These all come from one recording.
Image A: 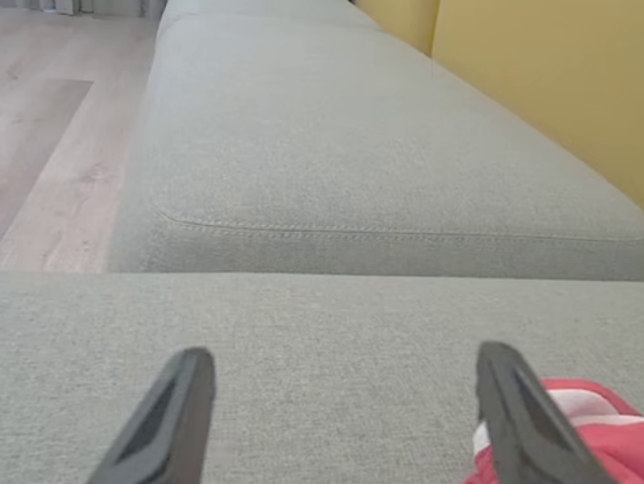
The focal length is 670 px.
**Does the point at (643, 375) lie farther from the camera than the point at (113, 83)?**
No

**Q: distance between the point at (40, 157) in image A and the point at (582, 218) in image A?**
Approx. 1.329 m

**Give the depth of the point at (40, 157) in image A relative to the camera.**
Approx. 1.605 m

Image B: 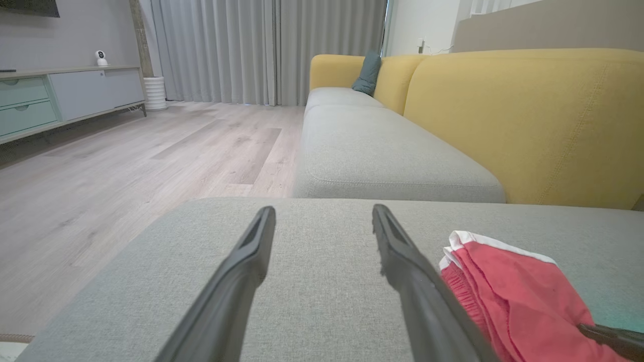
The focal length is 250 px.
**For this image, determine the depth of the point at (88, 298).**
Approx. 0.253 m

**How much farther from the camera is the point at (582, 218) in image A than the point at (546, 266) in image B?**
0.429 m

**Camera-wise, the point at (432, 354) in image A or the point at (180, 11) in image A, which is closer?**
The point at (432, 354) in image A

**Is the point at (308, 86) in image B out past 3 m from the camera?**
Yes

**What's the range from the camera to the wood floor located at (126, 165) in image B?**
Approx. 1.431 m

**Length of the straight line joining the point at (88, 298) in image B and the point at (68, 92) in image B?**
Approx. 2.269 m

